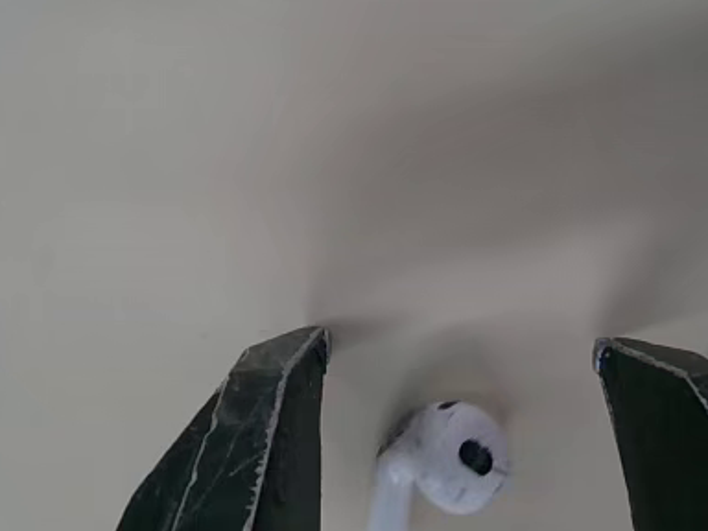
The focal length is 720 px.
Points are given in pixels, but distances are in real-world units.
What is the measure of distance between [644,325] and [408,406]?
1.48 inches

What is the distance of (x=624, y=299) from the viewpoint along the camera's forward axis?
0.341 feet

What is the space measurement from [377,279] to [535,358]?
0.027 metres

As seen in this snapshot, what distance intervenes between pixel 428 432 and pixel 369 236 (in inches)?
1.19

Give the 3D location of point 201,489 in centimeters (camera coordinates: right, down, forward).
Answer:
(-1.4, 2.1, 6.8)

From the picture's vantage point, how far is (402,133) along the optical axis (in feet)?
0.330

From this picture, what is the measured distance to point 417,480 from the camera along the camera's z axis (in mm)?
107

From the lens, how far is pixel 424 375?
0.355 feet

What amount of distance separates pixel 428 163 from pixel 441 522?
0.182 ft

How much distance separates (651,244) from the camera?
0.334 ft

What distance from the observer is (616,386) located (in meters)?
0.095

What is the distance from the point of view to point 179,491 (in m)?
0.068

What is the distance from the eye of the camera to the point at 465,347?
10.7 cm

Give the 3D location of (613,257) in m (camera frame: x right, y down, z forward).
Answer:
(0.038, -0.001, 0.103)

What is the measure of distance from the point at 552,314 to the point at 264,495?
55mm

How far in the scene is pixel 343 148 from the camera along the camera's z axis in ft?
0.333

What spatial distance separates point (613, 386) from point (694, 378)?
22 mm

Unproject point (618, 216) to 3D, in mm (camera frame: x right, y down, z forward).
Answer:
(38, -7, 101)
